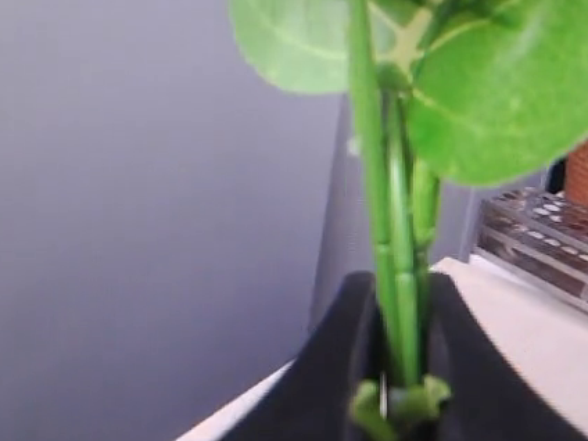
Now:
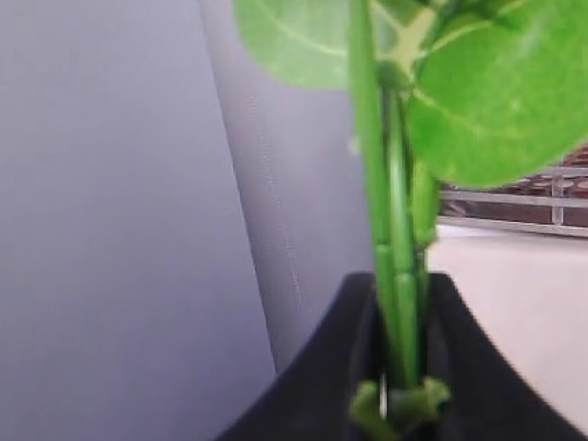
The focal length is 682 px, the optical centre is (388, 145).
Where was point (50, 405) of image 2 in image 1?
[125, 287]
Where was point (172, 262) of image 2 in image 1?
[254, 206]
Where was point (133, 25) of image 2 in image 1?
hidden
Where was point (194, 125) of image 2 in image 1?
[310, 99]
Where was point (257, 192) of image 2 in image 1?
[344, 167]
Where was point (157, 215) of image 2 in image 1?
[255, 164]
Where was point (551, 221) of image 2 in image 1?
[579, 295]
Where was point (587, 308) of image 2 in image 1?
[573, 384]
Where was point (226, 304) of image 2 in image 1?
[286, 254]
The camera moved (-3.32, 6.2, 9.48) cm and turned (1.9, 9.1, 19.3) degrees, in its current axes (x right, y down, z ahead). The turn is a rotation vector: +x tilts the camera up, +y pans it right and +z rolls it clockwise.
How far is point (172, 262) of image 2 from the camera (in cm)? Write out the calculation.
Same point in image 1: (254, 206)
Lens distortion: small
With the camera's turn undone = (254, 206) rotated by (-1.9, -9.1, -19.3) degrees = (172, 293)
Shift in y = 293 - 262 = 31 px
Pixels from centre = 293 - 145 = 148 px
Depth = (focal length * move down - pixels from centre * move ahead) / shift = (682 * 6.2 - 148 * 9.48) / 31 = (4228.4 - 1403.04) / 31 = 2825.36 / 31 = 91.1 cm
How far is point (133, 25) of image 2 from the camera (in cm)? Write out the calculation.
Same point in image 1: hidden, so can't triangulate
Estimated depth ~ 84.6 cm
